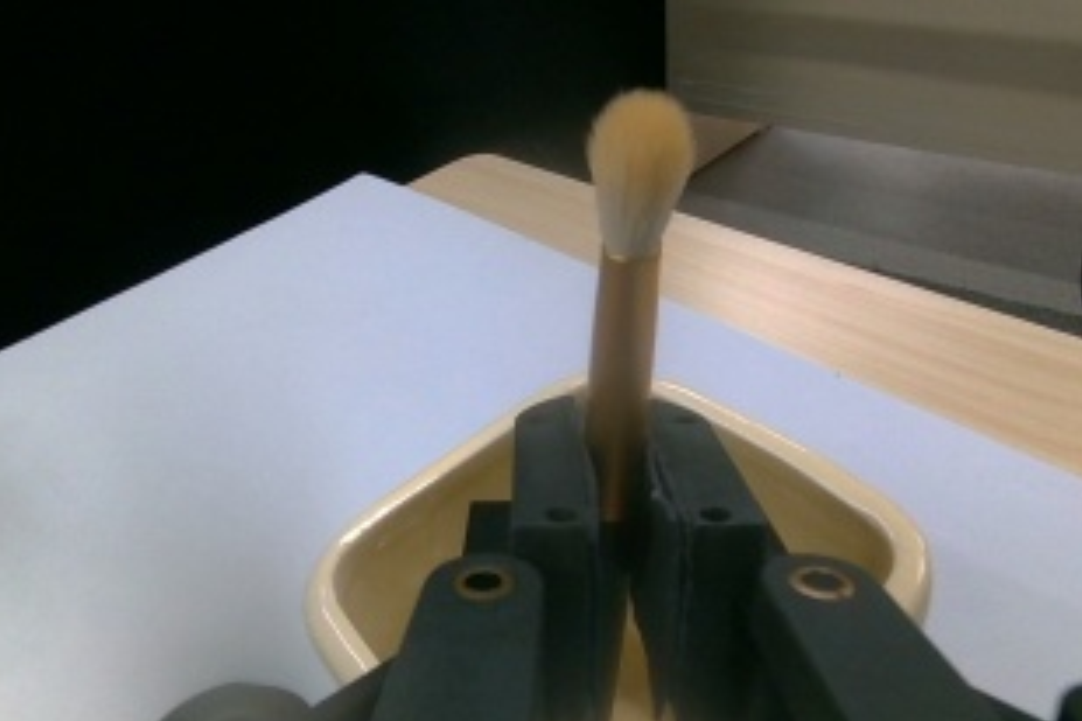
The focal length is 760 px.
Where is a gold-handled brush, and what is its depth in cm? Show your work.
Location: (639, 148)
Edge pixels: (636, 485), (641, 93)
Size in pixels = √((641 - 636)² + (485 - 93)²) = 392 px
Physical size ≈ 4.5 cm
Distance from the camera = focal length · physical size / size in pixels = 760 · 4.5 / 392 = 8.7 cm
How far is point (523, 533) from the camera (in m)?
0.077
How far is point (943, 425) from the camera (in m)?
0.278
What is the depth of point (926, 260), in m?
1.453
